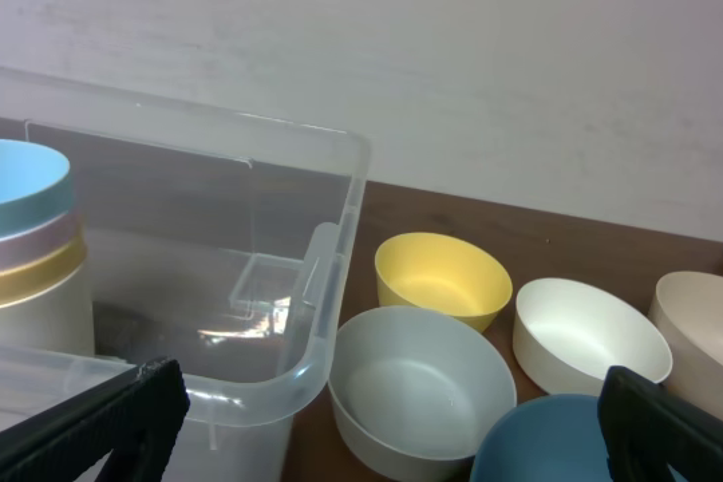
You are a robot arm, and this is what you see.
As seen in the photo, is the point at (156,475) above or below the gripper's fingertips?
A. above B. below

B

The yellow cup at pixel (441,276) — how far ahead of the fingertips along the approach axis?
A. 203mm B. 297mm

B

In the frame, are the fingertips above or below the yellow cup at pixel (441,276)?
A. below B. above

A

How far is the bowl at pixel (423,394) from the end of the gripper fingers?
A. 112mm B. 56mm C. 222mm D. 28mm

C

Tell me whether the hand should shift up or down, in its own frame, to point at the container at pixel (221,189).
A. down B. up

A

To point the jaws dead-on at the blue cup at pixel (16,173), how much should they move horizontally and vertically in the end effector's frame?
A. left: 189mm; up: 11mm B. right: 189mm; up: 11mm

A

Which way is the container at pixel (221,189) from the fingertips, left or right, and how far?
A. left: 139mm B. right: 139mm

A

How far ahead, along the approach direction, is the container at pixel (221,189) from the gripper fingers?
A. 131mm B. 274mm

B

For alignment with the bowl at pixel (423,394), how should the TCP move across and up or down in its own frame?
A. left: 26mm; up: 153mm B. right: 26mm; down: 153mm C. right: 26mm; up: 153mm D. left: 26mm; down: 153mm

B

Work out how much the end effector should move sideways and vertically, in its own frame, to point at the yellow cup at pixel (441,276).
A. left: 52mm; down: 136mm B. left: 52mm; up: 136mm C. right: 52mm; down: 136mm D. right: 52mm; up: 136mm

C

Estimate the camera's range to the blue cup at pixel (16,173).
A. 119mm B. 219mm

B

